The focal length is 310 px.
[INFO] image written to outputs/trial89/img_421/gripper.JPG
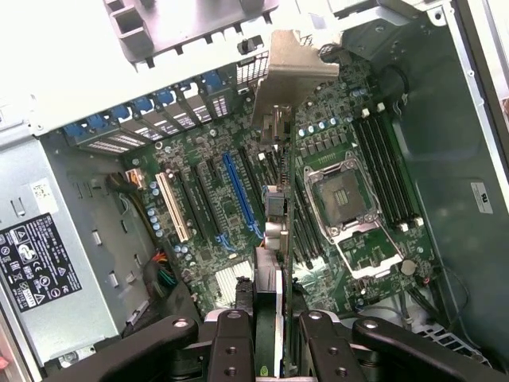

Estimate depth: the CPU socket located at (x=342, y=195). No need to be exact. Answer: 389 mm.
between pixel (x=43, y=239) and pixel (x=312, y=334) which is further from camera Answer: Pixel (x=43, y=239).
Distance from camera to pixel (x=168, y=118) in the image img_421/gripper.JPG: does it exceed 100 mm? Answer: Yes.
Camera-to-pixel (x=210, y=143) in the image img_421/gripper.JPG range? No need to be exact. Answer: 382 mm.
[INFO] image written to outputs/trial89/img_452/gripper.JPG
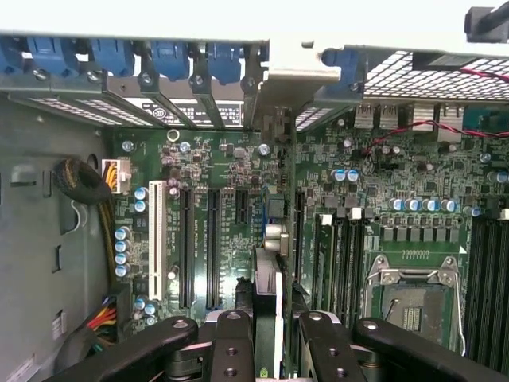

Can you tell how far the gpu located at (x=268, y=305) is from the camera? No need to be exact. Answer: 123 mm.
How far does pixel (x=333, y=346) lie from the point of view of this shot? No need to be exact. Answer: 87 mm.
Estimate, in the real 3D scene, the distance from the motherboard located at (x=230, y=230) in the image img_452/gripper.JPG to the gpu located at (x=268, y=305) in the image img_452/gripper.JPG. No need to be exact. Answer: 117 mm.
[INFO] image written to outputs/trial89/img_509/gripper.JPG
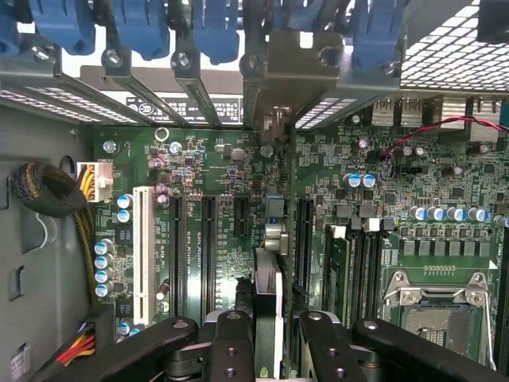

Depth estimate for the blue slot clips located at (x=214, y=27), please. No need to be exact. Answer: 79 mm.
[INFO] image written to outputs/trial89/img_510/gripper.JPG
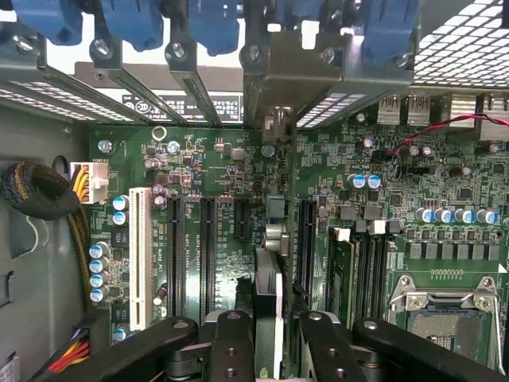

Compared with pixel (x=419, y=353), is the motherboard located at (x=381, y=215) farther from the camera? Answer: Yes.
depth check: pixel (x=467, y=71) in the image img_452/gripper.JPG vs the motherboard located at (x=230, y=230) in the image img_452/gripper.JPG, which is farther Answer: The motherboard located at (x=230, y=230) in the image img_452/gripper.JPG.
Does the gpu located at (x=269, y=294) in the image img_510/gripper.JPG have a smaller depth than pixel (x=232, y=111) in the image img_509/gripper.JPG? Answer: Yes.
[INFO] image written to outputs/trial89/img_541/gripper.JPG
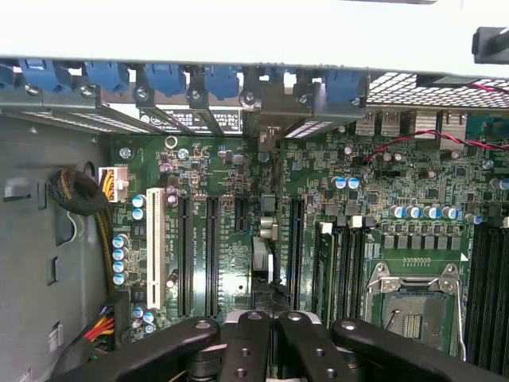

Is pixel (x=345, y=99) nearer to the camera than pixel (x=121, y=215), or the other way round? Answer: Pixel (x=345, y=99).
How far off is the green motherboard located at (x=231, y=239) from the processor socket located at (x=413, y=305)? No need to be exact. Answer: 150 mm.
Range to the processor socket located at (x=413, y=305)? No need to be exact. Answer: 241 mm.
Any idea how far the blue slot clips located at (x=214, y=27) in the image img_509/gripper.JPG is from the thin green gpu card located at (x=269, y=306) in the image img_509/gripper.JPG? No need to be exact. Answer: 98 mm.
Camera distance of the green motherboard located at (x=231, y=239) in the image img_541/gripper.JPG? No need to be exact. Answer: 233 mm.
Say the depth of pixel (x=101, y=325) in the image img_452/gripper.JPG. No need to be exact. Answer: 204 mm.
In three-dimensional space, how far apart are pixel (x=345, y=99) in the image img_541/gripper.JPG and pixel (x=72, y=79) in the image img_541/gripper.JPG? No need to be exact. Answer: 100 mm.
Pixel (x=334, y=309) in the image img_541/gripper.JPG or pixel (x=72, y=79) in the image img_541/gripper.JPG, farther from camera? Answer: Pixel (x=334, y=309) in the image img_541/gripper.JPG.
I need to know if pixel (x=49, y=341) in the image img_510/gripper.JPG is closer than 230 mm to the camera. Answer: Yes.
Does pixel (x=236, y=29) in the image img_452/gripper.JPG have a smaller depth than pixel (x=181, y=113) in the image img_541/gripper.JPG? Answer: Yes.
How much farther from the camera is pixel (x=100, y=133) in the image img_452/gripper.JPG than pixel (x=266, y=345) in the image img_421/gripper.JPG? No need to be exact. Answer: 101 mm.
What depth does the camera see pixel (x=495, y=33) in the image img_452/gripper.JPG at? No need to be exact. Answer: 84 mm.
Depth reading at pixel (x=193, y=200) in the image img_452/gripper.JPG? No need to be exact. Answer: 232 mm.
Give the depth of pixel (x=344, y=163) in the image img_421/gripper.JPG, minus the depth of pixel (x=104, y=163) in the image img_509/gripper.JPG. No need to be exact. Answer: 197 mm.
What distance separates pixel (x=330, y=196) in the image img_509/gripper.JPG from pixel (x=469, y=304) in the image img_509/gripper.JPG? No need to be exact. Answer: 124 mm.
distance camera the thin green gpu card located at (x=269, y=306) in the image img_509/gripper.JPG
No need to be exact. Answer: 122 mm.
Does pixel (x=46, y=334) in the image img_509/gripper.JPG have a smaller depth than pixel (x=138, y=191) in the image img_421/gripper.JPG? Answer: Yes.
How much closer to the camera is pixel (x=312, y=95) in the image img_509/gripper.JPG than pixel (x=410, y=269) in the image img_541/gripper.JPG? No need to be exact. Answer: 129 mm.
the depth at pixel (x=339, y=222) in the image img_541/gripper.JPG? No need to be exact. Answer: 217 mm.
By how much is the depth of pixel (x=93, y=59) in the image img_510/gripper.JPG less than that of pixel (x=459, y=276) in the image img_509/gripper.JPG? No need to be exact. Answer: 128 mm.
